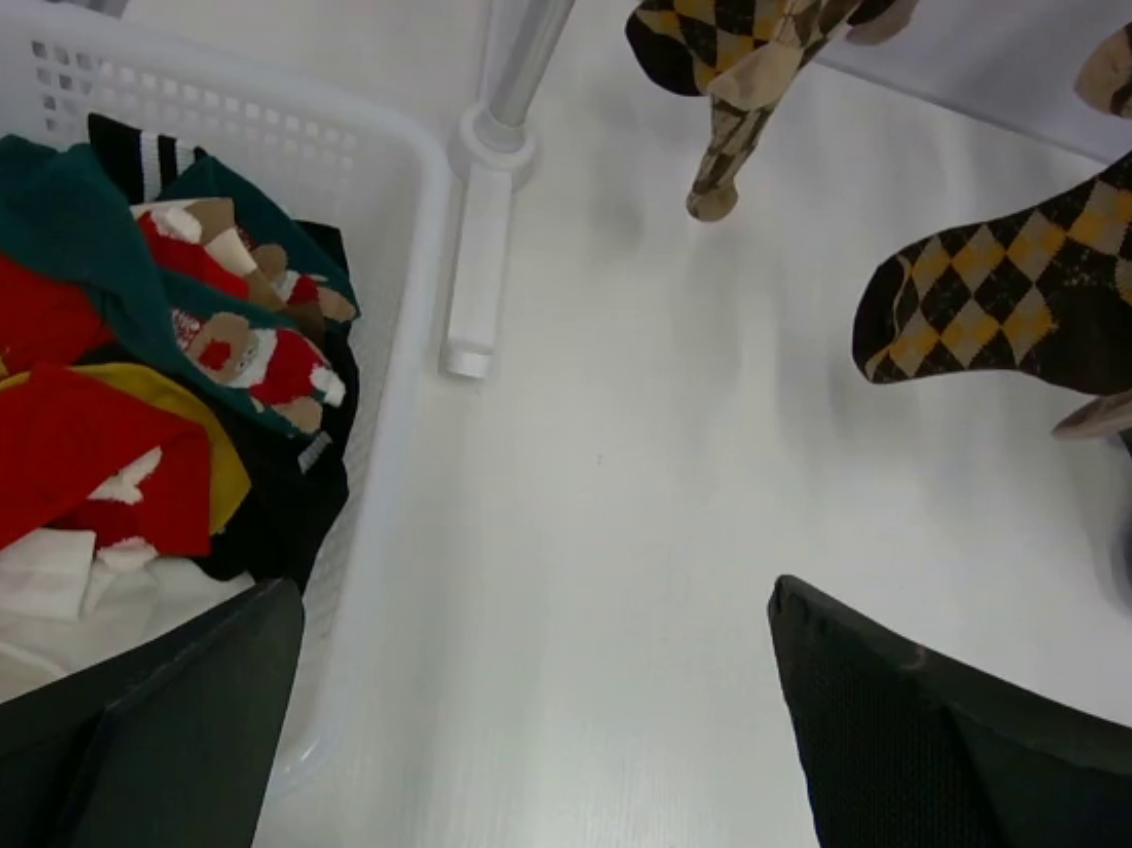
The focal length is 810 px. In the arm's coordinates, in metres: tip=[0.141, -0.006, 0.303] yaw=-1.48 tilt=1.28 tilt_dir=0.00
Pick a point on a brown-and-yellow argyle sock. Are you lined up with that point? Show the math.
Brown-and-yellow argyle sock: pixel (1052, 292)
Going straight down, the gripper lands at: (372, 743)
Error right in the picture ≈ 0.257 m
Error up in the picture ≈ 0.175 m
Picture right, in the arm's axes = (cos(yaw), sin(yaw)) = (cos(-1.48), sin(-1.48)) = (0.091, -0.996)
Picture up, in the arm's axes = (-sin(yaw), cos(yaw)) = (0.996, 0.091)
Move = error right × picture right + error up × picture up = 0.257 × (0.091, -0.996) + 0.175 × (0.996, 0.091) = (0.198, -0.240) m
New position = tip + move = (0.141, -0.006) + (0.198, -0.240) = (0.339, -0.246) m
Length of the move = √(0.198² + (-0.240)²) = 0.311 m
Lined up (within 0.02 m)? 0.311 ≥ 0.02, so no
